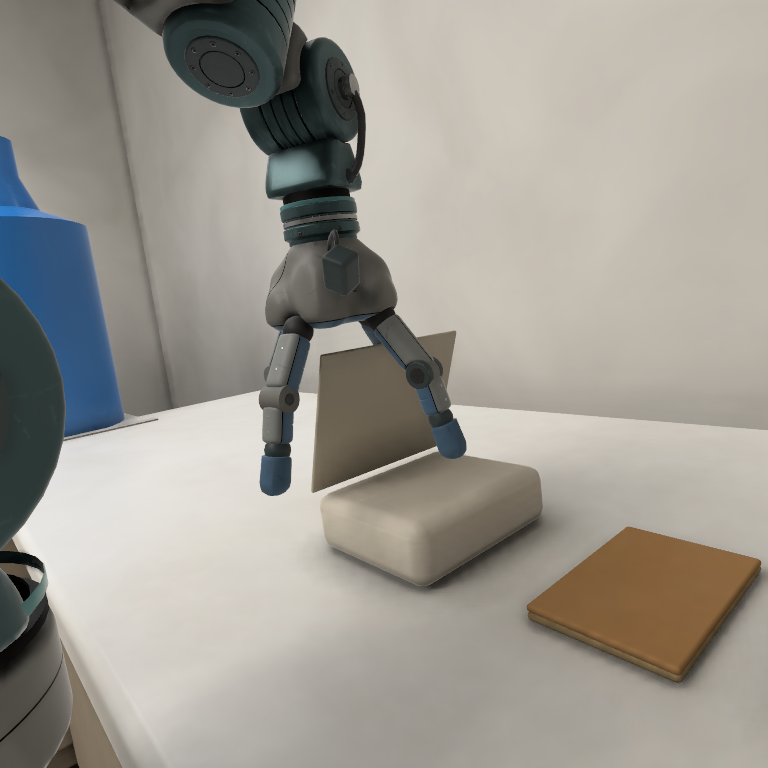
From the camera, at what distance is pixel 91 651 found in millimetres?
358

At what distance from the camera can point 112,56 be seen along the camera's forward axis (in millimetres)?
2390

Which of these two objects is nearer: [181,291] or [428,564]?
[428,564]

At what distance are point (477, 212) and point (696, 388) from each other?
1.704ft

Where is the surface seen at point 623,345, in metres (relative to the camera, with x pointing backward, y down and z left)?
(-0.890, -0.065, -0.403)

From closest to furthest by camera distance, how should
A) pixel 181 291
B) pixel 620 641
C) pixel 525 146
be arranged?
pixel 620 641
pixel 525 146
pixel 181 291

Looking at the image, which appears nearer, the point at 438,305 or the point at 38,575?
the point at 38,575

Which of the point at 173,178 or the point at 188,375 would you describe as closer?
the point at 173,178

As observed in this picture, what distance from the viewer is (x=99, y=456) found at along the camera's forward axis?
954 mm

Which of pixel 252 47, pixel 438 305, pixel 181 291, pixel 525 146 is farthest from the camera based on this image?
pixel 181 291

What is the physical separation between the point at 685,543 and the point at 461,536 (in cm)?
16.0

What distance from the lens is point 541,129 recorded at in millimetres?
928

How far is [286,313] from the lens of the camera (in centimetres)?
39.7

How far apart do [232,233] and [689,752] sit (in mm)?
1881

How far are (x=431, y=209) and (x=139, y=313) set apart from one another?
1.892 m

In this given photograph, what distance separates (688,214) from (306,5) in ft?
3.617

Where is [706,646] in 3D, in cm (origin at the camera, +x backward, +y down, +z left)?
(-28.7, 14.2, -17.5)

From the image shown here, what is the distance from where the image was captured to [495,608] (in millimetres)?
348

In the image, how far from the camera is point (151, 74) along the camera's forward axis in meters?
2.111

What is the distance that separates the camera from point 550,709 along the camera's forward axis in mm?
260

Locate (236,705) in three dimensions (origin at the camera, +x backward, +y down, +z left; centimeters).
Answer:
(-28.9, 17.5, 8.0)

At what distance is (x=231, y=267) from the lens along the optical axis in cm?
190.3
